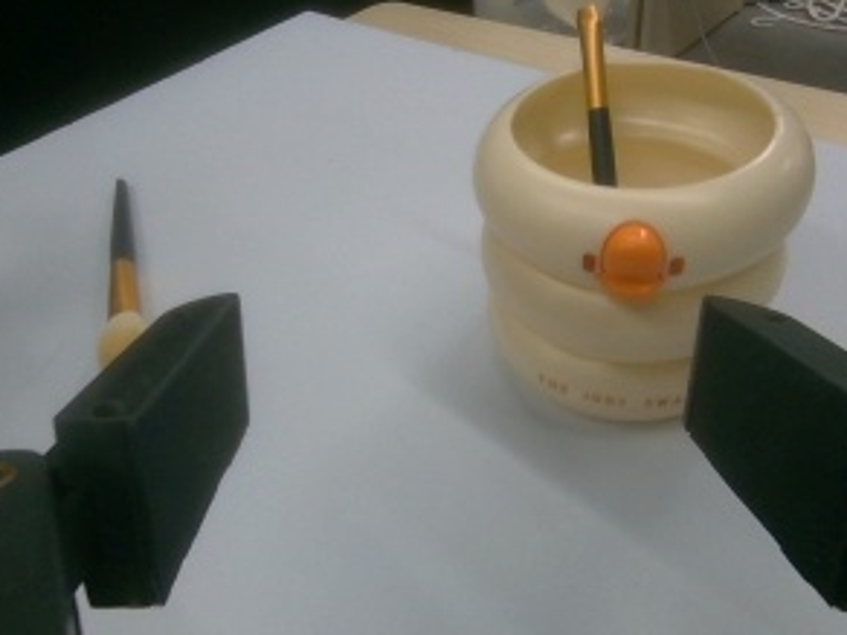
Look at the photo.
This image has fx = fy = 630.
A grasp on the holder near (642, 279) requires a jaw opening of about 0.096 meters.
